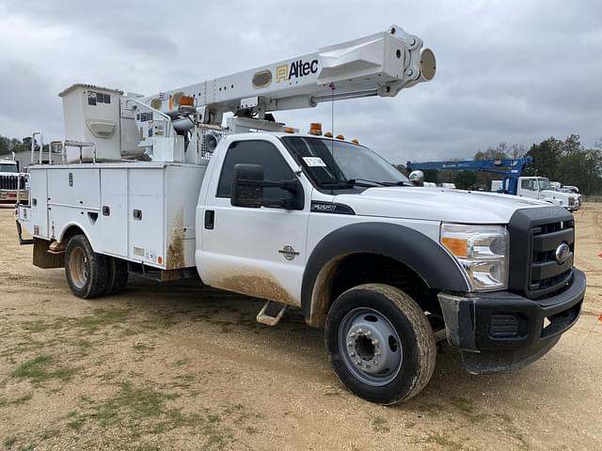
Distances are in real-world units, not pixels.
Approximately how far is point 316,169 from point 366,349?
1560mm

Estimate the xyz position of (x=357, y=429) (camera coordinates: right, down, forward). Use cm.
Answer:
(38, 137, 329)

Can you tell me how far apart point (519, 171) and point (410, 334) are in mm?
27678

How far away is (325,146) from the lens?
4.71 metres

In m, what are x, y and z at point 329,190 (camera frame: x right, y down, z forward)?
(0.24, -0.29, 4.09)

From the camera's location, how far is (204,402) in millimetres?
3615

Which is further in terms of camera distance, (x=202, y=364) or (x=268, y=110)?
(x=268, y=110)

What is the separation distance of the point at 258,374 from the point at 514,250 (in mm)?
2269

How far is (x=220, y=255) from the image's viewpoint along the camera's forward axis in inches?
189

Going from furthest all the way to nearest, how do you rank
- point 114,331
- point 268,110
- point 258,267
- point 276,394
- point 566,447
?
1. point 268,110
2. point 114,331
3. point 258,267
4. point 276,394
5. point 566,447

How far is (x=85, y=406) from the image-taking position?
3516 mm

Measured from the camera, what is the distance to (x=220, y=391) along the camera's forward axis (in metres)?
3.81

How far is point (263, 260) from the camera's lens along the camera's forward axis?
14.5 ft

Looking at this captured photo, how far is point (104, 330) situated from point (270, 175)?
2.53 meters

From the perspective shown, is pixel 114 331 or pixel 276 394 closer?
pixel 276 394

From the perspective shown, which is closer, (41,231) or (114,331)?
(114,331)

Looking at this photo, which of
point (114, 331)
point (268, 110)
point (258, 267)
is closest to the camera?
point (258, 267)

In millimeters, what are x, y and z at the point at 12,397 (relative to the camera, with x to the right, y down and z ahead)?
(-2125, 1272, 3637)

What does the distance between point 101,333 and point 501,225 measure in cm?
408

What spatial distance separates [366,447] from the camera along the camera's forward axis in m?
3.08

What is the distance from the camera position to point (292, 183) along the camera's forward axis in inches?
162

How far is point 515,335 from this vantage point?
3.21 metres

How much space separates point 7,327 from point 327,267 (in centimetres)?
369
